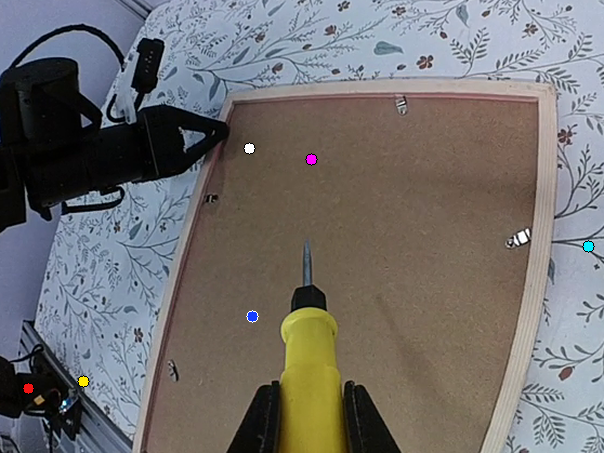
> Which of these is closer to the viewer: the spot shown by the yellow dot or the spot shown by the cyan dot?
the spot shown by the cyan dot
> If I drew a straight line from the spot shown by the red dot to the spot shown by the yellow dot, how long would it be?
~0.104 metres
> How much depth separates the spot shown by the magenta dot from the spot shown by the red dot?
~0.097 metres
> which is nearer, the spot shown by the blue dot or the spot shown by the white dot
the spot shown by the blue dot
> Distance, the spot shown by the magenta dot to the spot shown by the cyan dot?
~0.235 metres
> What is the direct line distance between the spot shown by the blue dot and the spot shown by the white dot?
~0.164 metres
